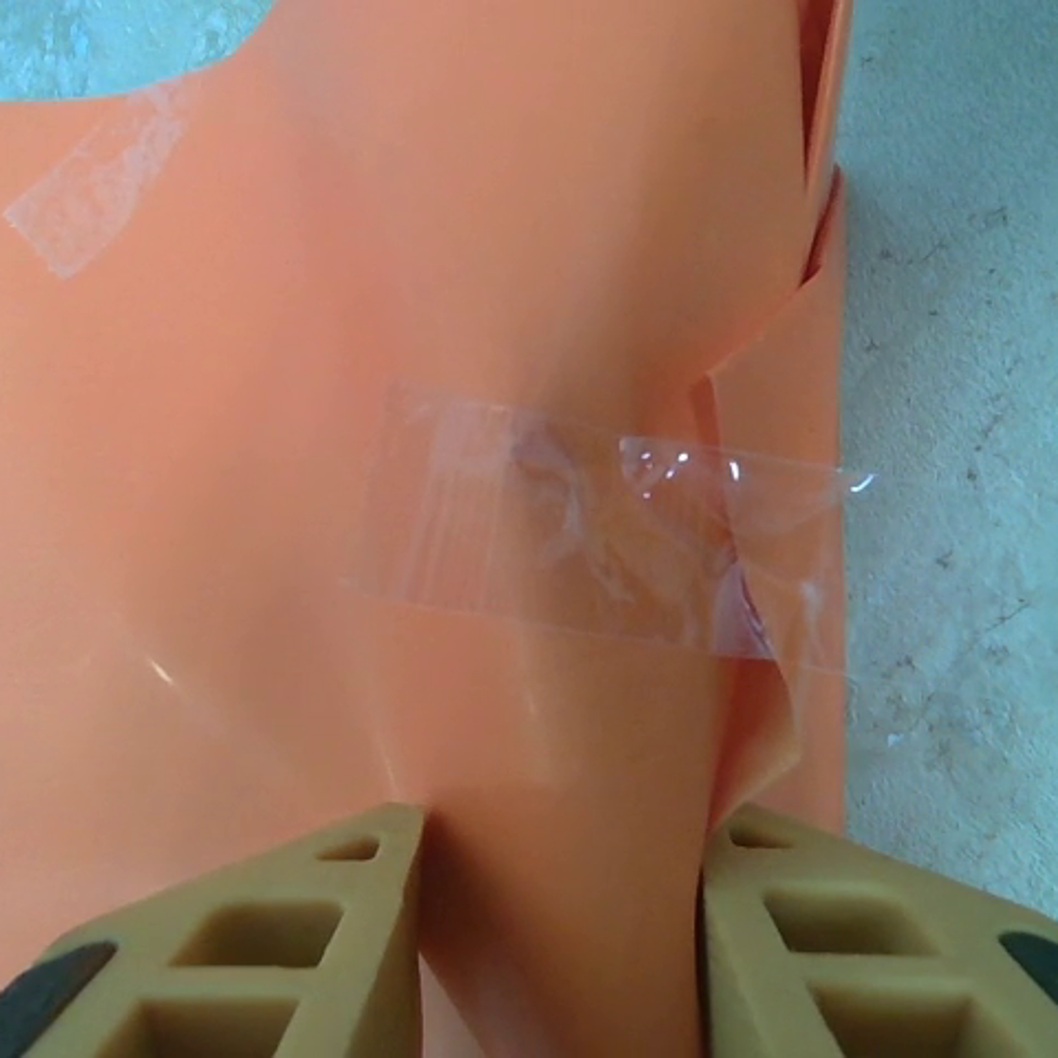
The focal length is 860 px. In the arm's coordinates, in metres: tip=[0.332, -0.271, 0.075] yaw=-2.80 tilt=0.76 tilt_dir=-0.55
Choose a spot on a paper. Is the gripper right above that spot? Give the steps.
Paper: at (400, 331)
Spot straight below the gripper: (551, 836)
Gap right in the picture ~ -0.009 m
Gap up in the picture ~ 0.054 m
Picture right, in the arm's axes = (cos(yaw), sin(yaw)) = (cos(-2.80), sin(-2.80)) = (-0.942, -0.335)
Picture up, in the arm's axes = (-sin(yaw), cos(yaw)) = (0.335, -0.942)
Move = gap right * picture right + gap up * picture up = -0.009 * (-0.942, -0.335) + 0.054 * (0.335, -0.942) = (0.027, -0.048) m
Goal = tip + move = (0.332, -0.271) + (0.027, -0.048) = (0.359, -0.319) m
Distance to move = sqrt(0.027**2 + (-0.048)**2) = 0.055 m
Lined up (within 0.02 m)? 0.055 >= 0.02, so no
